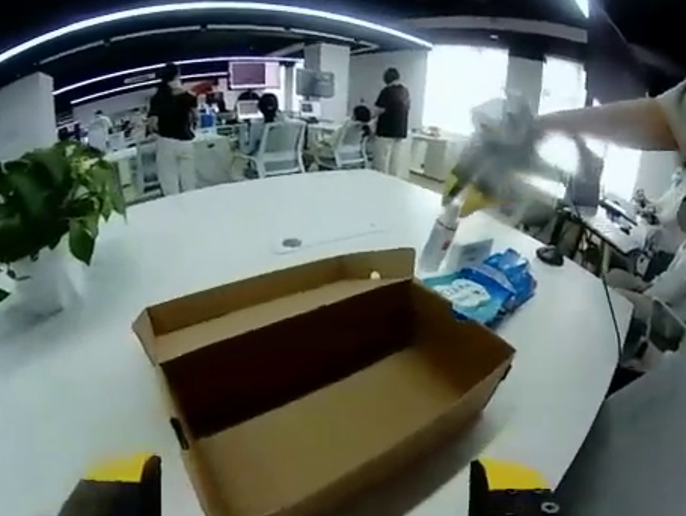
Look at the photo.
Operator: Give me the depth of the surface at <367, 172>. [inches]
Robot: 51.6 inches
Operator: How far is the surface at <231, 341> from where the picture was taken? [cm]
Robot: 25.6 centimetres
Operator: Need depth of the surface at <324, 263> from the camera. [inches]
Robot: 19.0 inches
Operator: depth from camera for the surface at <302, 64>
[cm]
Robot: 563.8 centimetres
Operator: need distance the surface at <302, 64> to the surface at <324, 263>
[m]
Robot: 6.593 metres
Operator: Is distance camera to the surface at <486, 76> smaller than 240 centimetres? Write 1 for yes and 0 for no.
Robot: 0
